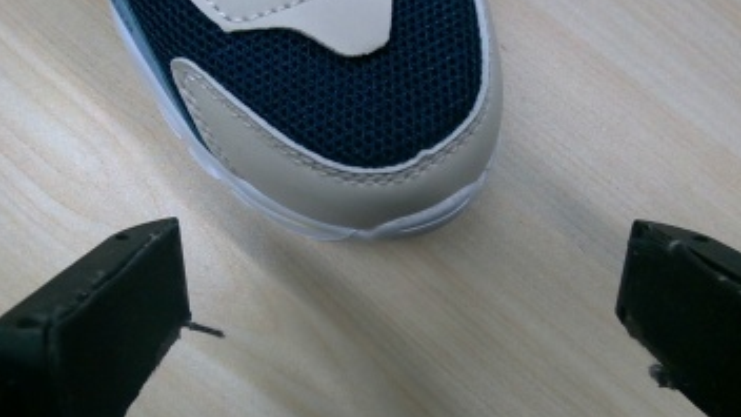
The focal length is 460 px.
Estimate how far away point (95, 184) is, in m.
0.138
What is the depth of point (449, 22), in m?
0.094
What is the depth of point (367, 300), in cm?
13.5
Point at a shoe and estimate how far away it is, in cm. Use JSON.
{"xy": [316, 57], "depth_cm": 9.2}
